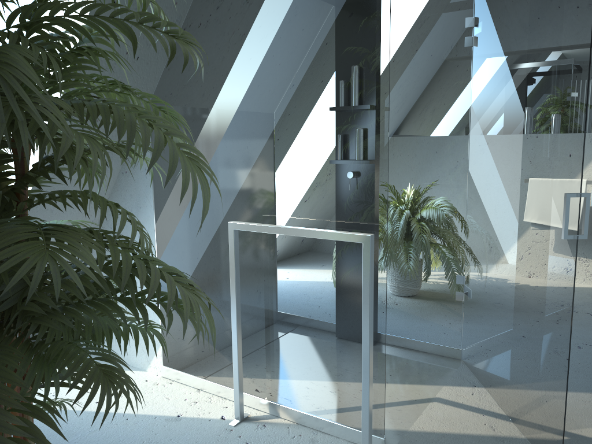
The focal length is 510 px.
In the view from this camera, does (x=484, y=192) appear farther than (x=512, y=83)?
Yes

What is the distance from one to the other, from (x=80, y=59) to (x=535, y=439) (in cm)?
201

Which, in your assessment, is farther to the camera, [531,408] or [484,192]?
[484,192]

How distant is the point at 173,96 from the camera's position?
2.32 meters

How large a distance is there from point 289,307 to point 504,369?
0.98 meters

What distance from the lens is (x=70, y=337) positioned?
995mm

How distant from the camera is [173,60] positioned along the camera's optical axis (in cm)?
229

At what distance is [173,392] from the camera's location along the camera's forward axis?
8.06ft

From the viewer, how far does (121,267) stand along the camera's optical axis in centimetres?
96

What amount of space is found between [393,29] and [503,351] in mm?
1715

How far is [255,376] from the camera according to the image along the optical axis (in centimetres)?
227

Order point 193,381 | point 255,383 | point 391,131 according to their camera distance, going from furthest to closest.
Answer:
point 391,131 > point 193,381 > point 255,383

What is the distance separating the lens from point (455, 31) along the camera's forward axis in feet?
8.43

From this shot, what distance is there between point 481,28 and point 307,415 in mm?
1928

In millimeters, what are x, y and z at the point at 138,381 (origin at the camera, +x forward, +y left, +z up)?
(2571, 790, -802)

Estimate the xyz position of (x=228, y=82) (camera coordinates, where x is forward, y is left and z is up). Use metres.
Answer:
(2.13, 0.28, 0.58)

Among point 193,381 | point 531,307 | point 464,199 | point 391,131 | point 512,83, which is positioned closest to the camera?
point 531,307

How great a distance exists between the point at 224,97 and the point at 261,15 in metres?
0.37

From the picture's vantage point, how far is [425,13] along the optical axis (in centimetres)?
264

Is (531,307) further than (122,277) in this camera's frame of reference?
Yes

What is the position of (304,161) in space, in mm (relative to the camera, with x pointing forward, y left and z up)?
(1978, -32, 233)

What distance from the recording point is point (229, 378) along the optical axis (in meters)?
2.36

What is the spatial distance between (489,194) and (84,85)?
1.85m
